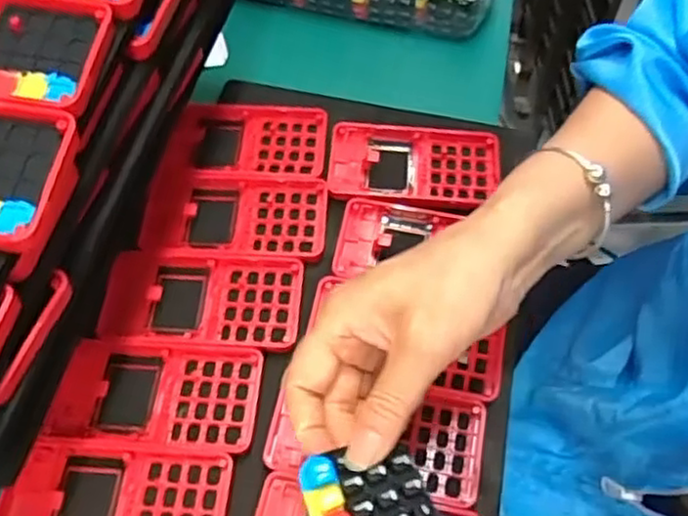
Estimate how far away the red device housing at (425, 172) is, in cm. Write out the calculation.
Edge pixels: (329, 161), (502, 172)
Real size: about 12.5 cm
Size in the image = sqrt((502 - 329)^2 + (172 - 161)^2) = 173 px
Focal length: about 690 px
Distance = focal length * real size / size in the image = 690 * 12.5 / 173 = 49.9 cm
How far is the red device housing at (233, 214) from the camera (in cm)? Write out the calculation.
Edge pixels: (144, 210), (326, 224)
Real size: about 12.5 cm
Size in the image = sqrt((326 - 144)^2 + (224 - 210)^2) = 183 px
Distance = focal length * real size / size in the image = 690 * 12.5 / 183 = 47.1 cm
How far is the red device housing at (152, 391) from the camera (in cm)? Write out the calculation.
Edge pixels: (60, 382), (258, 405)
Real size: about 11.8 cm
Size in the image = sqrt((258 - 60)^2 + (405 - 382)^2) = 199 px
Distance = focal length * real size / size in the image = 690 * 11.8 / 199 = 40.9 cm
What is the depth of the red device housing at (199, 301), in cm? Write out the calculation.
Edge pixels: (106, 291), (301, 309)
Real size: about 12.4 cm
Size in the image = sqrt((301 - 106)^2 + (309 - 291)^2) = 196 px
Distance = focal length * real size / size in the image = 690 * 12.4 / 196 = 43.7 cm
